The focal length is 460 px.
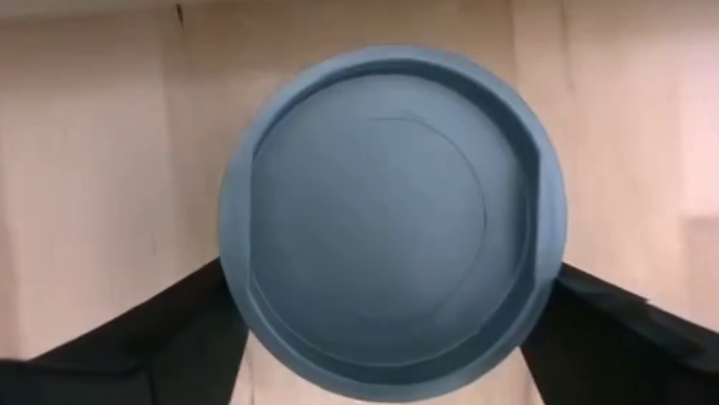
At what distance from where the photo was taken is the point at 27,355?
110 millimetres

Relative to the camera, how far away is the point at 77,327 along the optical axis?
0.368 ft

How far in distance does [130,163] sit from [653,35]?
5.71 inches

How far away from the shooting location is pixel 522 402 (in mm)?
131

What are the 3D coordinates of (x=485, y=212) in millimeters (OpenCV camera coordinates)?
(24, 2, 90)

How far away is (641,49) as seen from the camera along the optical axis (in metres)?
0.130

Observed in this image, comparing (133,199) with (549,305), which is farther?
(133,199)

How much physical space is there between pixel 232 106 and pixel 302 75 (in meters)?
0.038

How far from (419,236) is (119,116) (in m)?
0.079

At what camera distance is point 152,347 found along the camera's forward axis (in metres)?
0.060

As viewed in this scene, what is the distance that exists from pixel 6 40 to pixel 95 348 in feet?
0.297

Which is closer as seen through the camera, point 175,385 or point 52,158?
point 175,385

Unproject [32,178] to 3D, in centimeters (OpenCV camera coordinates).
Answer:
(-8.0, -0.6, 10.9)

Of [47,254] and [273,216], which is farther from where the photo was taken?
[47,254]

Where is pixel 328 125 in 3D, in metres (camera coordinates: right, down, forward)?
(-0.006, -0.015, 0.087)

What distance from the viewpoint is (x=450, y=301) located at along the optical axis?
0.091 m

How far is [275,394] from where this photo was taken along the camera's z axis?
12.1 cm

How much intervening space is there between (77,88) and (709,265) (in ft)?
0.584

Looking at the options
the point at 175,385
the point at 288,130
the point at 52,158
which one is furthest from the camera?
the point at 52,158

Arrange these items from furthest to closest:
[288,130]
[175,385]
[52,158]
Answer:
[52,158] → [288,130] → [175,385]

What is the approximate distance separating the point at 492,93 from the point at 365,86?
2.3 cm

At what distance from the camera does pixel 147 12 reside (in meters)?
0.111

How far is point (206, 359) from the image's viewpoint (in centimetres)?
7.6
